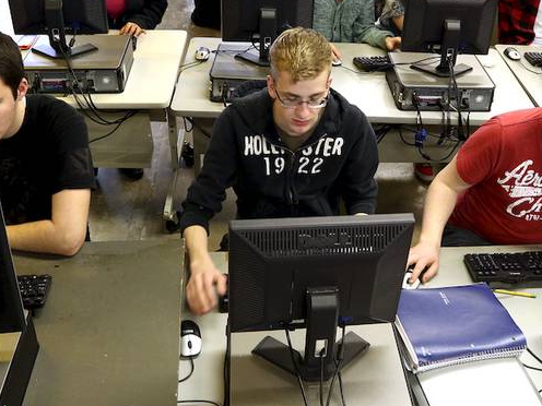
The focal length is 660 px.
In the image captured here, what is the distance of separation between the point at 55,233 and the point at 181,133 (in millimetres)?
1708

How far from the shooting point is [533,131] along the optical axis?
169 centimetres

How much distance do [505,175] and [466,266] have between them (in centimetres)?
27

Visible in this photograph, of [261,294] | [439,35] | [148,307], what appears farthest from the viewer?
[439,35]

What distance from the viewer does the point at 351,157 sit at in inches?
71.5

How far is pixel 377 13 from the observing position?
3563mm

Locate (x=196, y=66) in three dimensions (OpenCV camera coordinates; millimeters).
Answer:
(-312, -576, 2812)

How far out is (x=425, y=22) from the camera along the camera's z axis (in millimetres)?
2411

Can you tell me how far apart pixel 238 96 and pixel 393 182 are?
138cm

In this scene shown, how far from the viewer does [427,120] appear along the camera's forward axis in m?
2.47

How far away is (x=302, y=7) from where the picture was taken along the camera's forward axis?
8.07 ft

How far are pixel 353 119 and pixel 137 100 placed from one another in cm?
104

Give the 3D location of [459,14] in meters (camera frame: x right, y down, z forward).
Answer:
(0.70, -0.70, 2.41)

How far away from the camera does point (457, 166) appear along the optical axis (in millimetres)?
1787

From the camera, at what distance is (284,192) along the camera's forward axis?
1.85 m

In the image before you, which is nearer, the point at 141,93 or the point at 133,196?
the point at 141,93

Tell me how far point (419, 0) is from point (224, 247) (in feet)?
4.03

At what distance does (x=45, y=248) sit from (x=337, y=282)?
0.77m

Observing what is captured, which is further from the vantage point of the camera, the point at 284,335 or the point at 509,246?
the point at 509,246

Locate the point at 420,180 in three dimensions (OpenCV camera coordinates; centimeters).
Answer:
(75, -11, 330)

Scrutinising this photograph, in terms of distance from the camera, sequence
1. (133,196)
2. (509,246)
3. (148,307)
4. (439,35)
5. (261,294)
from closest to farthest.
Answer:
(261,294), (148,307), (509,246), (439,35), (133,196)

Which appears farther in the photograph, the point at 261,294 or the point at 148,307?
the point at 148,307

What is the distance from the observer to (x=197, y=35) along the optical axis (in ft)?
16.0
